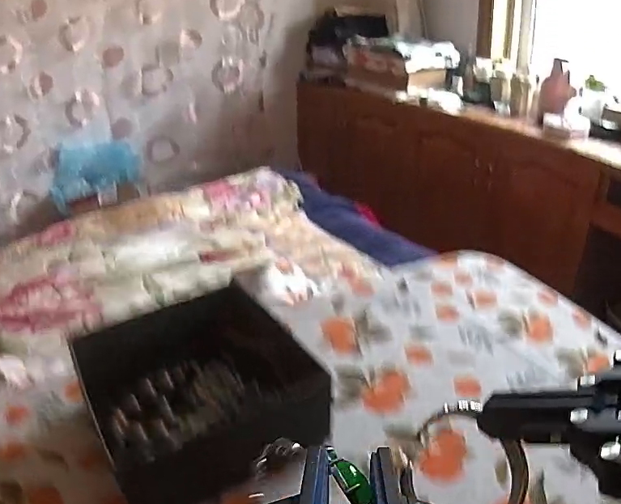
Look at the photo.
Can you tell me whether the surface at (133, 52) or the surface at (312, 28) is closer to the camera?
A) the surface at (133, 52) B) the surface at (312, 28)
Answer: A) the surface at (133, 52)
Can you tell me whether the surface at (261, 233) or the surface at (98, 405) is closer to the camera?
A) the surface at (98, 405) B) the surface at (261, 233)
Answer: A) the surface at (98, 405)
Can you tell me whether the surface at (319, 363) or the surface at (236, 395) is closer to the camera?
A) the surface at (236, 395) B) the surface at (319, 363)
Answer: B) the surface at (319, 363)
Can you tell if the surface at (539, 479) is more than 150 millimetres away from the camera?
A) No B) Yes
Answer: B) Yes
Not the pixel distance, the real one: how far is the surface at (539, 479) from the surface at (312, 28)?
A) 1499 millimetres B) 2308 millimetres
Answer: B) 2308 millimetres
Please compute the straight-line distance between the surface at (261, 233) and the surface at (236, 395).
A) 979 millimetres B) 654 millimetres
Answer: A) 979 millimetres
